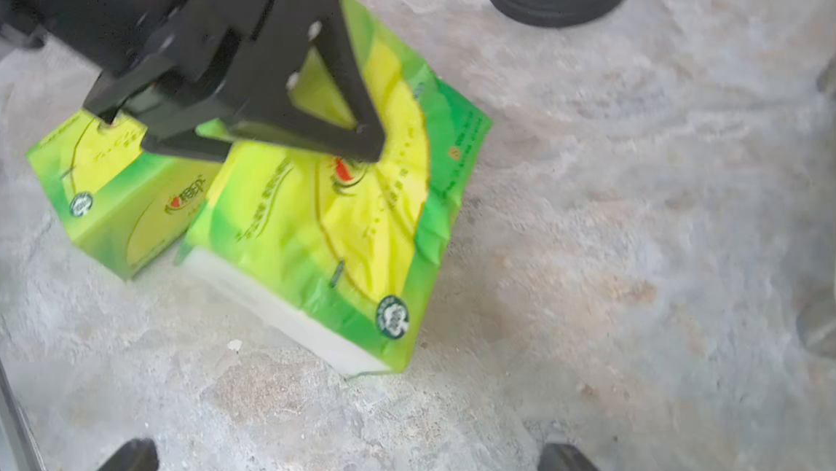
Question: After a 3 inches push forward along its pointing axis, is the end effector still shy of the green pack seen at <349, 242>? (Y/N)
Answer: Y

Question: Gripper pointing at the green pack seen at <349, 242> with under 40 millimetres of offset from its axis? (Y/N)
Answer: Y

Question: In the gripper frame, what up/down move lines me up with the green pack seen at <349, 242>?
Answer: down by 0.9 inches

